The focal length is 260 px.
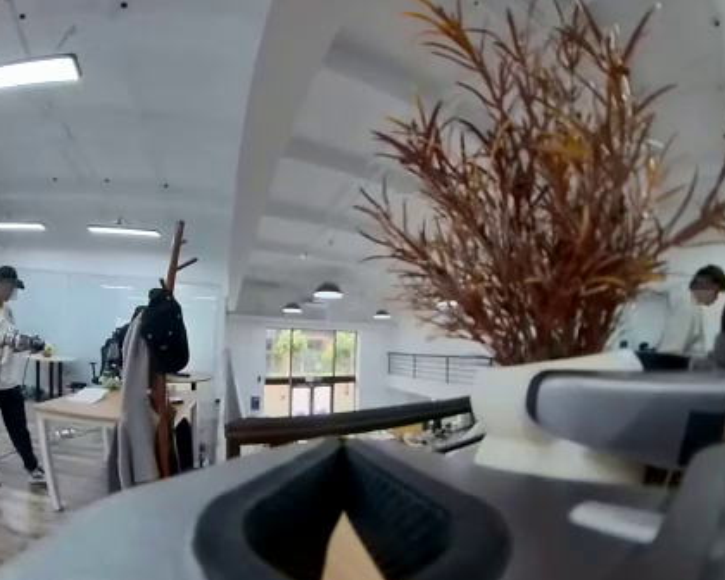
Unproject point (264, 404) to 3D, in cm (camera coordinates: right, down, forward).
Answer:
(-238.7, 285.1, 578.1)

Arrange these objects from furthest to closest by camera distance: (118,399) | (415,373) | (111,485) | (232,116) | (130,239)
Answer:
(415,373), (130,239), (232,116), (118,399), (111,485)

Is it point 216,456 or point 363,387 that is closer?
point 216,456

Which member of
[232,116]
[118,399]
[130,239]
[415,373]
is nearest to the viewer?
[118,399]

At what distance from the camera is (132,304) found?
372.5 centimetres

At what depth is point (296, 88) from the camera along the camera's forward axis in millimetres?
822

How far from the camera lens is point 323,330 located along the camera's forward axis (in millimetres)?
6804

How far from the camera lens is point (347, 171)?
3.47 m

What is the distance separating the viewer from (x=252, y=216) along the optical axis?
1.77 meters

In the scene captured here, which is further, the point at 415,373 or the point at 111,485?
the point at 415,373

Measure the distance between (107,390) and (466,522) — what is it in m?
2.56

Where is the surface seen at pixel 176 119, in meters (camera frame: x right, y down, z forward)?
(-2.043, -2.013, 2.279)

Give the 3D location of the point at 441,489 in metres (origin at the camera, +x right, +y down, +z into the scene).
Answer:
(0.025, 0.058, 0.064)

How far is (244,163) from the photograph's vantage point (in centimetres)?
119.4

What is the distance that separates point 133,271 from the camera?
12.496 ft

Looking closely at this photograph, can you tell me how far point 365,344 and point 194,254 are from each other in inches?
181.94

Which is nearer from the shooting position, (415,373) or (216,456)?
(216,456)

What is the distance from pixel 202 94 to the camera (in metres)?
2.05

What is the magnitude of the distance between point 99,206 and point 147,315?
4.84 metres

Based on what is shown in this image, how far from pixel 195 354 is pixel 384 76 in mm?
5050

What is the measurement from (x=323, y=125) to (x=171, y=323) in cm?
288.9

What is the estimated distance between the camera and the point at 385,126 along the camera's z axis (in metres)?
2.83

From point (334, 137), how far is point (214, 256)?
10.419 ft
